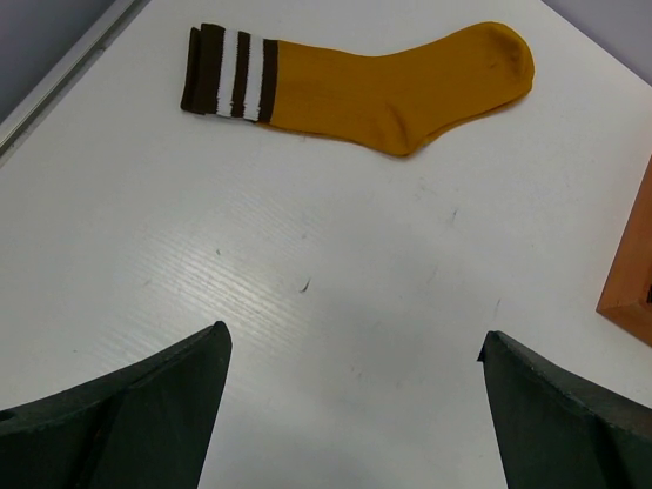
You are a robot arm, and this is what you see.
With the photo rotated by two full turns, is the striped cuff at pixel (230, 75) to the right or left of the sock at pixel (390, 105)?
left
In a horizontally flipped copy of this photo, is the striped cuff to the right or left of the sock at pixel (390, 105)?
right
